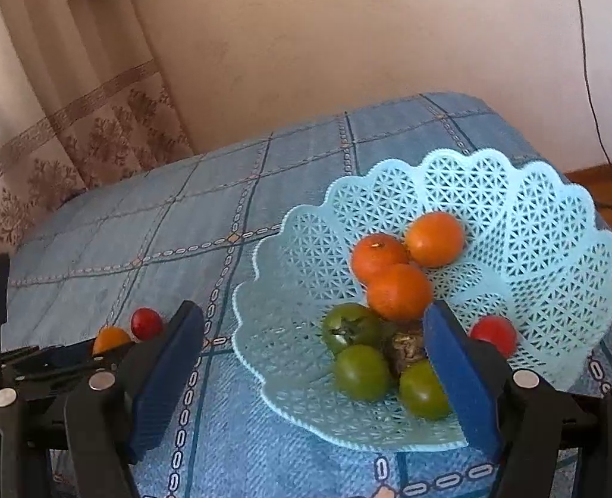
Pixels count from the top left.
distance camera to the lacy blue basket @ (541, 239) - 7.7in
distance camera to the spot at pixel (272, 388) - 6.4in
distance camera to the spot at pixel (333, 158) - 16.7in
